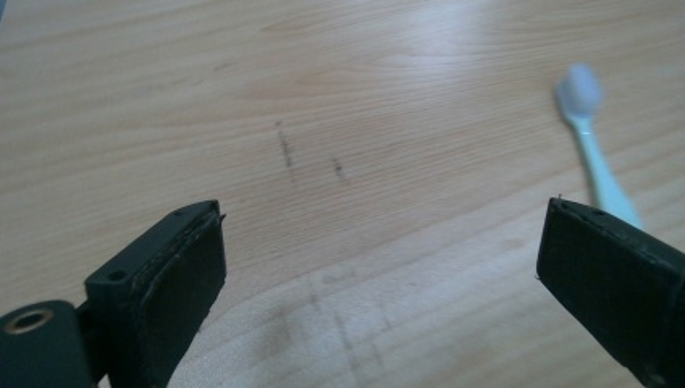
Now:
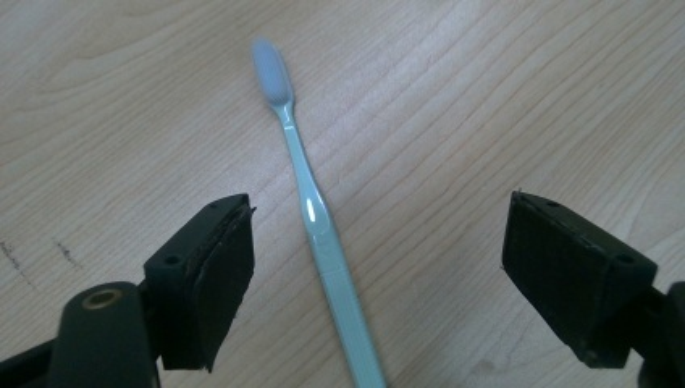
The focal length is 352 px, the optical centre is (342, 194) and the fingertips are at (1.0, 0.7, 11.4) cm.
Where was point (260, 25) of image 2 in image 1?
[560, 70]
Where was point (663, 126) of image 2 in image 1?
out of view
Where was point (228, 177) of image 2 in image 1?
[516, 157]
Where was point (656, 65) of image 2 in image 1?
out of view
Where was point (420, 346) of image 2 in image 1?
out of view
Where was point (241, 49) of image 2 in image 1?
[540, 80]
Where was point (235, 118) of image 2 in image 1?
[527, 120]
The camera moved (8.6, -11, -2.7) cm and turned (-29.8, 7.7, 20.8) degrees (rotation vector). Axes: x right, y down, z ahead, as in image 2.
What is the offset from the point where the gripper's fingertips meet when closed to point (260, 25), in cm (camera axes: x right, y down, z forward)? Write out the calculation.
In image 1: (560, 70)
Lens distortion: small
Without the rotation = (560, 70) rotated by (29.8, -7.7, -20.8) degrees = (468, -294)
Shift in y = -294 - 25 = -319 px
Pixels from centre = -294 - 194 = -488 px
Depth = (focal length * move down - pixels from centre * move ahead) / shift = (352 * (-11) - (-488) * (-2.7)) / (-319) = (-3872 - 1317.6) / (-319) = -5189.6 / (-319) = 16.3 cm
Right of the camera = (x - centre x) * depth / focal length = (260 - 342) * 16.3 / 352 = -3.8 cm
Down from the camera = (y - centre y) * depth / focal length = (25 - 194) * 16.3 / 352 = -7.8 cm
From the fingertips = (right, down, depth) - fingertips = (-3.8, -7.8, 16.3) - (1.0, 0.7, 11.4) = (-4.8, -8.5, 4.9) cm
Would the fingertips close on that exact spot? no
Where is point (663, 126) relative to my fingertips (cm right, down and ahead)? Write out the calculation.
In image 1: out of view, so can't triangulate
Depth ≈ 15.8 cm
Right of the camera = (x - centre x) * depth / focal length = (663 - 342) * 15.8 / 352 = 14.4 cm
Down from the camera = (y - centre y) * depth / focal length = (126 - 194) * 15.8 / 352 = -3.1 cm
From the fingertips = (right, down, depth) - fingertips = (14.4, -3.1, 15.8) - (1.0, 0.7, 11.4) = (13.4, -3.8, 4.4) cm
Would the fingertips close on that exact spot? no
